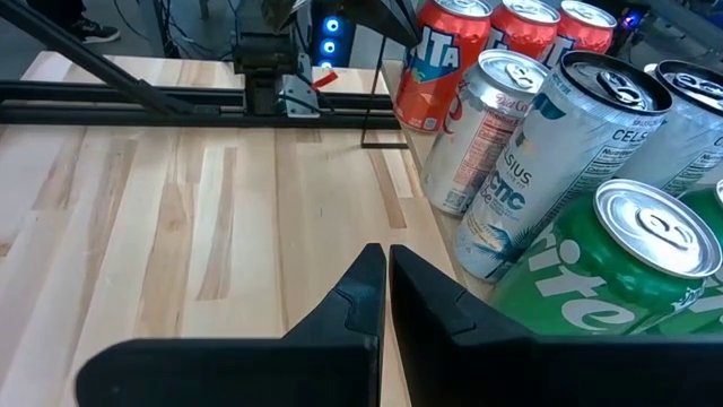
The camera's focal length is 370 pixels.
1. Looking at this photo, what's the depth of the green can at <610, 273>?
around 0.155 m
2. Work out how far pixel <615, 260> is from pixel <392, 344>.
around 0.269 m
3. Range to pixel <118, 191>?
around 0.446 m
4. does the camera sit more than 0.7 m from pixel <392, 344>
Return a boolean.
false
5. How far away does pixel <615, 260> sit from the point where this was shot?
around 0.153 m
6. How much further away from here is pixel <455, 270> than pixel <534, 146>?
around 0.095 m
